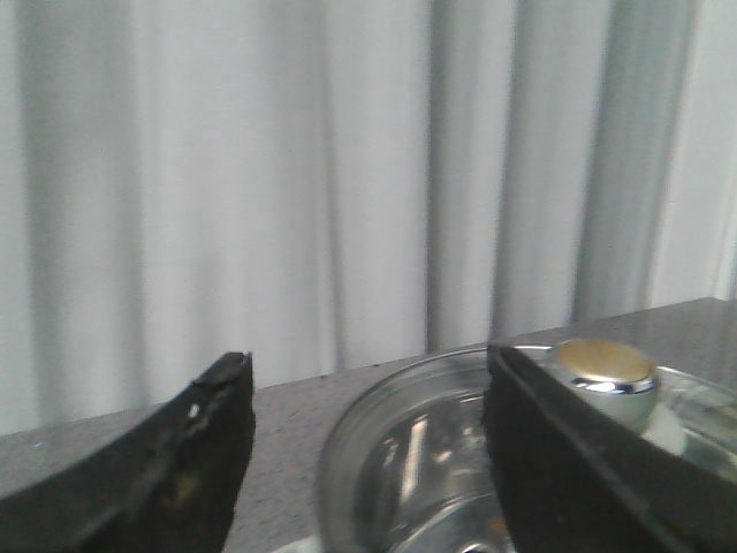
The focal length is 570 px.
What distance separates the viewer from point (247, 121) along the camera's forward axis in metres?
0.542

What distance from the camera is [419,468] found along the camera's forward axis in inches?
13.27

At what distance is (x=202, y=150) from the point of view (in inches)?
21.14

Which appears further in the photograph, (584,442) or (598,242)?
(598,242)

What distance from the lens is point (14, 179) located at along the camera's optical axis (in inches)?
19.00

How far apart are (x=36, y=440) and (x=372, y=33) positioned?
49.5cm

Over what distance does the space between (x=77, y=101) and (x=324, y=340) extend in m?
0.334

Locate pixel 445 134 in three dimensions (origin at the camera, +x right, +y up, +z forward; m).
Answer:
(0.088, 0.138, 0.658)

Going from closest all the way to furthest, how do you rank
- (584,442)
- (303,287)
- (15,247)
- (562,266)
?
(584,442) < (15,247) < (303,287) < (562,266)

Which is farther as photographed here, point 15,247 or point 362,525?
point 15,247

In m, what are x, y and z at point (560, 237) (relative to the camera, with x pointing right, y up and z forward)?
(0.250, 0.021, 0.746)

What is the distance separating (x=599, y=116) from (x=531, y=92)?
116mm

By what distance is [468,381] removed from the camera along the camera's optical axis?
1.183 ft

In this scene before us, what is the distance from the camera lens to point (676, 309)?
0.804 meters

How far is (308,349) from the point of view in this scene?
2.059 ft

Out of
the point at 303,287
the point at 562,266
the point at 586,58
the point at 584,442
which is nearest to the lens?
the point at 584,442

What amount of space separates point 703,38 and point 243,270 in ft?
2.126

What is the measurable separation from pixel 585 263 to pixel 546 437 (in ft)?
2.499

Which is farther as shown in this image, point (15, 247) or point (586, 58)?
point (586, 58)

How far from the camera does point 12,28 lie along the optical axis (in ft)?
1.494

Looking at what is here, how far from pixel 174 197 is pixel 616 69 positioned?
558mm

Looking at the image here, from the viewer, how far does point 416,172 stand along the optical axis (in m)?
0.621

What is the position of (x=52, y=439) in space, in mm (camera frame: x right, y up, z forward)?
(-285, -167, 516)
